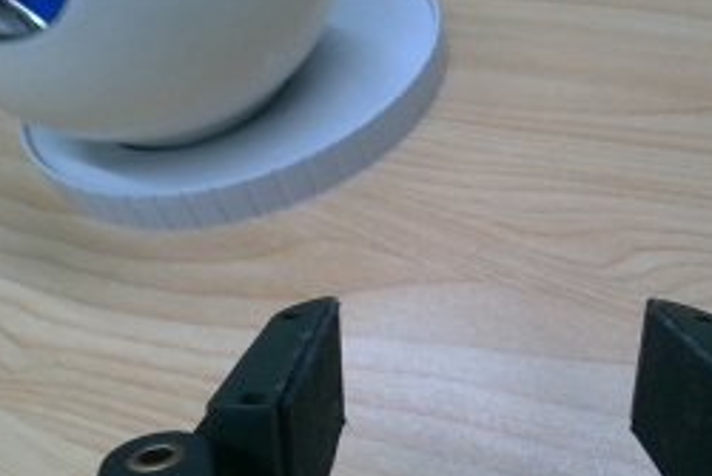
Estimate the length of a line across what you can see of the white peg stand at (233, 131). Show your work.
Physical span ≈ 14.1 cm
Opposite edges: (75, 202), (439, 39)
Span in pixels = √((439 − 75)² + (202 − 39)²) = 399 px
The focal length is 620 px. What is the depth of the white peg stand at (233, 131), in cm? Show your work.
Depth = focal length × physical span ÷ span in pixels = 620 × 14.1 ÷ 399 = 21.9 cm
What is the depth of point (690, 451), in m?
0.086
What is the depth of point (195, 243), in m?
0.203
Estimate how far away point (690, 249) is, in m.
0.175
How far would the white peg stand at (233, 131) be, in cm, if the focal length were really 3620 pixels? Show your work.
Depth = focal length × physical span ÷ span in pixels = 3620 × 14.1 ÷ 399 = 127.9 cm
